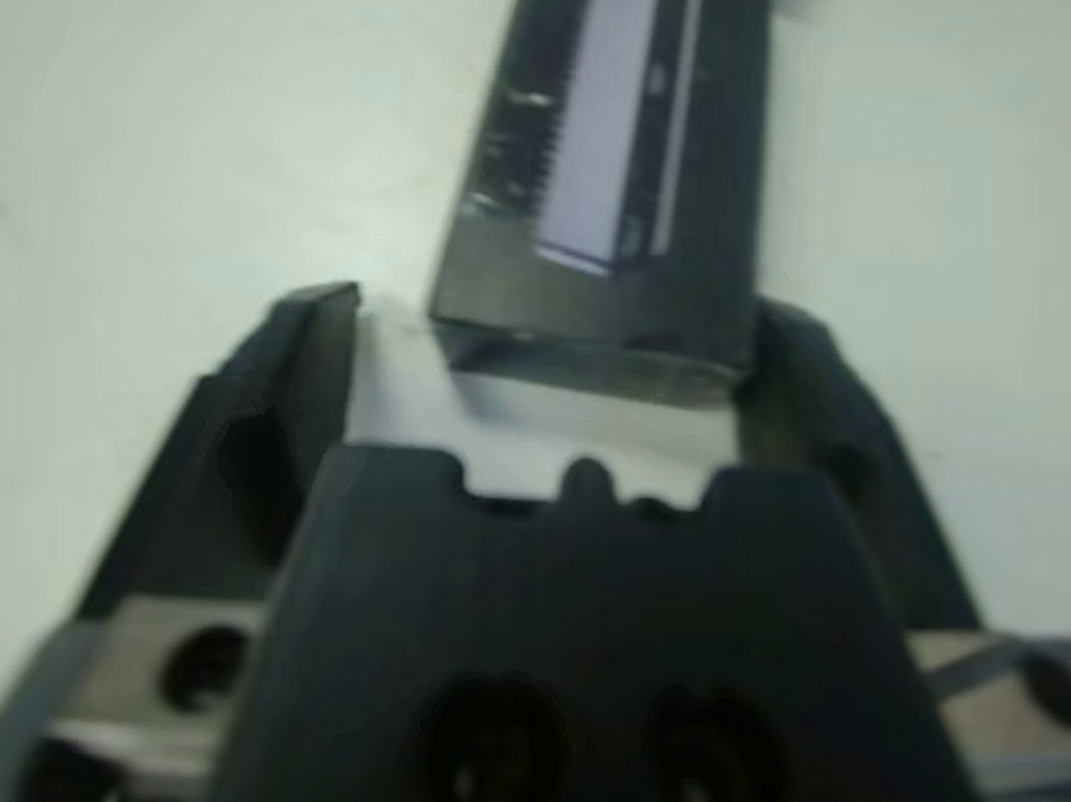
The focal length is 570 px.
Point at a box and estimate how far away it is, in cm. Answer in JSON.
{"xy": [596, 271], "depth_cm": 9.8}
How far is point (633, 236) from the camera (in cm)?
10.1
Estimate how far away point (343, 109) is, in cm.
13.6
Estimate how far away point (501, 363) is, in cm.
10.5
